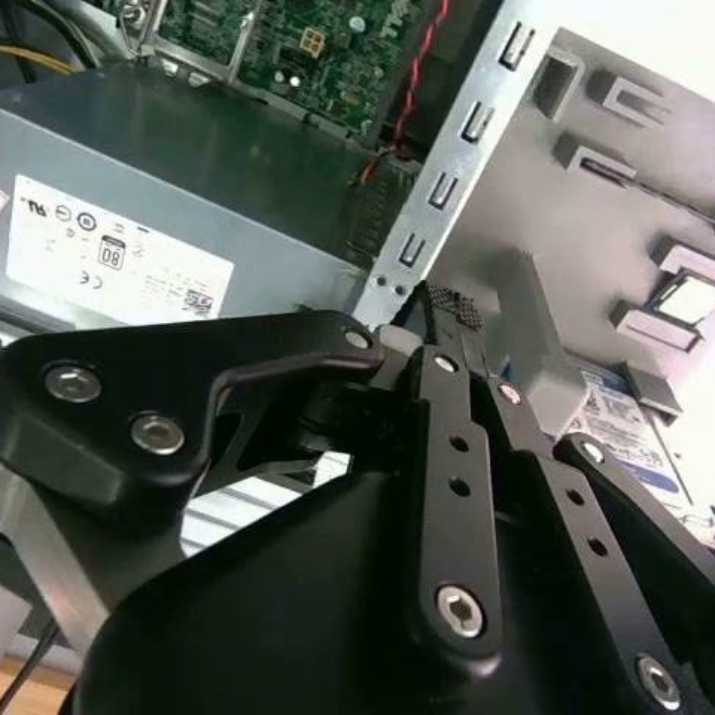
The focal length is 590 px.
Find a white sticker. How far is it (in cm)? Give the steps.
Location: (76, 252)
Opposite edges: (11, 225), (219, 310)
Span in the image = sqrt((219 - 11)^2 + (310 - 225)^2) = 225 px
True span ≈ 7.8 cm
Distance from the camera = focal length * true span / span in the image = 590 * 7.8 / 225 = 20.5 cm
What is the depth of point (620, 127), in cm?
32.3
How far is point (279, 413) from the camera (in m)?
0.104
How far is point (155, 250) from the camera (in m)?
0.211
